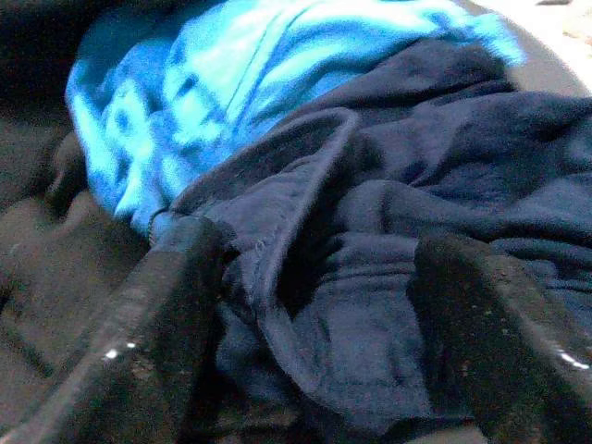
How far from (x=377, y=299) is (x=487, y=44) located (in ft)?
0.46

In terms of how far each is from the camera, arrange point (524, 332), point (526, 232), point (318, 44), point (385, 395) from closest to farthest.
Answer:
point (524, 332) < point (385, 395) < point (526, 232) < point (318, 44)

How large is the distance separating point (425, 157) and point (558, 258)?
0.05 meters

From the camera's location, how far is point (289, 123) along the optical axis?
12.7 cm

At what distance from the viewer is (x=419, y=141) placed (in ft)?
0.45

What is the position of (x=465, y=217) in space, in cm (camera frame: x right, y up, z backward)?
(5.3, 0.2, -12.0)

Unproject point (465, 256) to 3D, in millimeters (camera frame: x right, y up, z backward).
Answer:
(35, -7, -78)

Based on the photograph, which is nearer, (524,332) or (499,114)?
(524,332)

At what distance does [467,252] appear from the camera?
7.9cm

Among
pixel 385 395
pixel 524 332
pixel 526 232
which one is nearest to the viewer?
pixel 524 332

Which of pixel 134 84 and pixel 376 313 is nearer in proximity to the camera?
pixel 376 313

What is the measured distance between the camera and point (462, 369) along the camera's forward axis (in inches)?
3.12

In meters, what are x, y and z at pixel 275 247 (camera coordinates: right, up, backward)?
(-0.006, -0.006, -0.089)

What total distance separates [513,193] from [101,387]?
0.14 m

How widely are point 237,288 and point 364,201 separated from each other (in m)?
0.05

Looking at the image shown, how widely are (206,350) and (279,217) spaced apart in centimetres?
3.9

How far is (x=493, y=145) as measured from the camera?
13.8 cm

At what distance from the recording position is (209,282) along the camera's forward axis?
0.273 feet

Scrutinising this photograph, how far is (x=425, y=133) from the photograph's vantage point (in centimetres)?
13.7

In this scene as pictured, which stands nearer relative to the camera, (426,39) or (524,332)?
(524,332)

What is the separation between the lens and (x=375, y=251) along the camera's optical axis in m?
0.11

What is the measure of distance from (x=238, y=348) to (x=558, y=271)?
0.10m

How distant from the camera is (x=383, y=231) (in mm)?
115
